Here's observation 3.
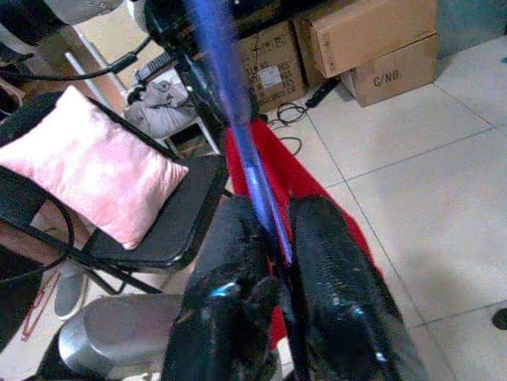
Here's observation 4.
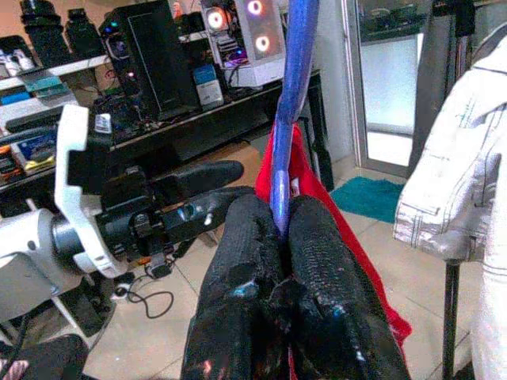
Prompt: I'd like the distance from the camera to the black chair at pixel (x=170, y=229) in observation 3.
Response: 862 mm

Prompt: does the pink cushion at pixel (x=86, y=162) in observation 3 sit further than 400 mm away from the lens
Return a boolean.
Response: True

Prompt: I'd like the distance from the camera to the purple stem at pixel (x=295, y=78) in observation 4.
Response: 77 mm

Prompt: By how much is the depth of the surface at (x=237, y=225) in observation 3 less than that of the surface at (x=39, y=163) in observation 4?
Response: 983 mm

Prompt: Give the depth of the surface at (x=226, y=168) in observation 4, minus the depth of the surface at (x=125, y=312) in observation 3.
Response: -107 mm

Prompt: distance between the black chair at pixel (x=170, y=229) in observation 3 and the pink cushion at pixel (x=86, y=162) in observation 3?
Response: 277 mm

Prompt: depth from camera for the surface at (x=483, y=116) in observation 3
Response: 1118 mm

